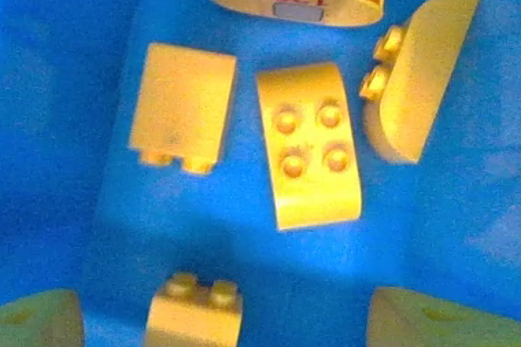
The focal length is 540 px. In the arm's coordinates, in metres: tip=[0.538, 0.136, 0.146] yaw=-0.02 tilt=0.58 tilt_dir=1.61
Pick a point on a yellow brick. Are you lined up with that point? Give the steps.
Yellow brick: pixel (181, 111)
Going straight down, the gripper lands at: (234, 240)
Offset right in the image ≈ -0.018 m
Offset up in the image ≈ 0.048 m
Image right, in the arm's axes = (cos(yaw), sin(yaw)) = (cos(-0.02), sin(-0.02)) = (1.000, -0.020)
Image up, in the arm's axes = (-sin(yaw), cos(yaw)) = (0.020, 1.000)
Move = offset right · image right + offset up · image up = -0.018 · (1.000, -0.020) + 0.048 · (0.020, 1.000) = (-0.017, 0.048) m
Goal = tip + move = (0.538, 0.136) + (-0.017, 0.048) = (0.521, 0.184) m
Length of the move = √((-0.017)² + 0.048²) = 0.051 m
Lined up (within 0.02 m)? 0.051 ≥ 0.02, so no
